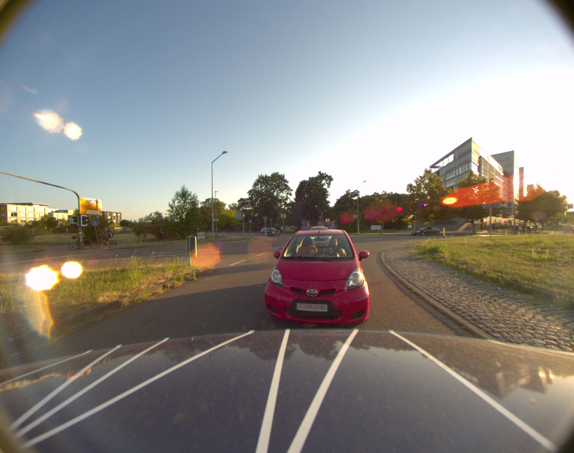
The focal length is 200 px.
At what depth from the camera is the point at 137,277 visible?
568cm

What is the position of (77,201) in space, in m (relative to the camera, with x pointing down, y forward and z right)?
(-2.41, 17.67, -18.46)

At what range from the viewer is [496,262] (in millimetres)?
6727

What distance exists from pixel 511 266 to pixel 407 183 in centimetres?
4305

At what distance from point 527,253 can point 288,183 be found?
6175cm

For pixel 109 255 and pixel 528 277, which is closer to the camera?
pixel 528 277

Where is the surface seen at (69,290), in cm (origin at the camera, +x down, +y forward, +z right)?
(154, 501, -543)

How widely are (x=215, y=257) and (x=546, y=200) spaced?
7640 cm

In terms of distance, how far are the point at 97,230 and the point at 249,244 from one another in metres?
19.5

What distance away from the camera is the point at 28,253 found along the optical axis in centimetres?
1676

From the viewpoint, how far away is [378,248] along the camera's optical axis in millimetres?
14088

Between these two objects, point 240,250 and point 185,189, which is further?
point 185,189

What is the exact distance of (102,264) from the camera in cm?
1015

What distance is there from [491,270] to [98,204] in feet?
90.7

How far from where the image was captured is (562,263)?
6.41 m

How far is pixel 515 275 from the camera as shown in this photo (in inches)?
208

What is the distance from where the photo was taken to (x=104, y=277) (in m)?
6.35

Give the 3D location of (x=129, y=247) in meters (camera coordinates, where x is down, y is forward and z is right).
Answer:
(1.76, 19.08, -15.02)

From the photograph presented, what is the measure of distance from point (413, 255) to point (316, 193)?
38.4m

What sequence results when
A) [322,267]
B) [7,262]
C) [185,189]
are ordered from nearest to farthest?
[322,267] → [7,262] → [185,189]

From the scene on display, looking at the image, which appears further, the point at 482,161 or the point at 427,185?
the point at 482,161

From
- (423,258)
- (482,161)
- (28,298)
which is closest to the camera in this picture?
(28,298)

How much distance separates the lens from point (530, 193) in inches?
2044
